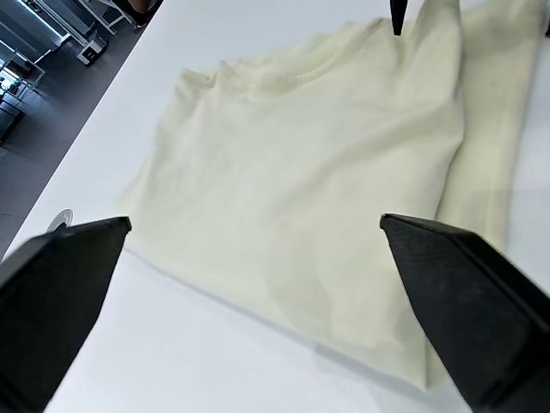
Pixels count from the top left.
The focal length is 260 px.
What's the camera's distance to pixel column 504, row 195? 146 millimeters.
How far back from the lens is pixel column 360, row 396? 136 millimeters.
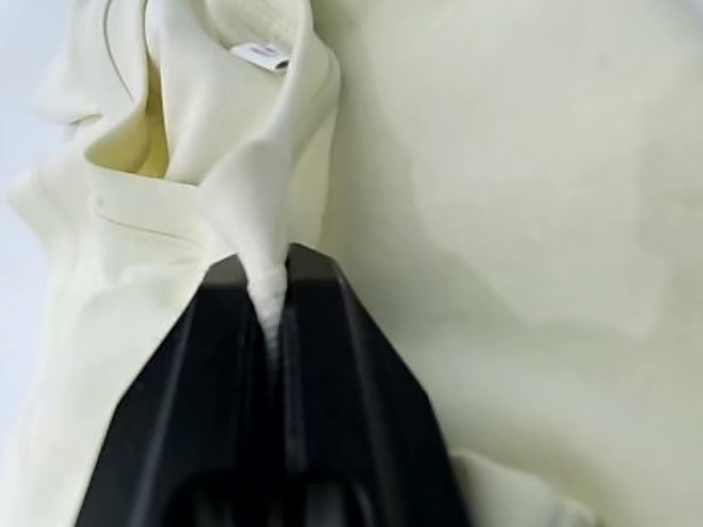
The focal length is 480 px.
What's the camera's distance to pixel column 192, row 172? 124 millimeters.
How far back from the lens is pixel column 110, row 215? 137 millimeters.
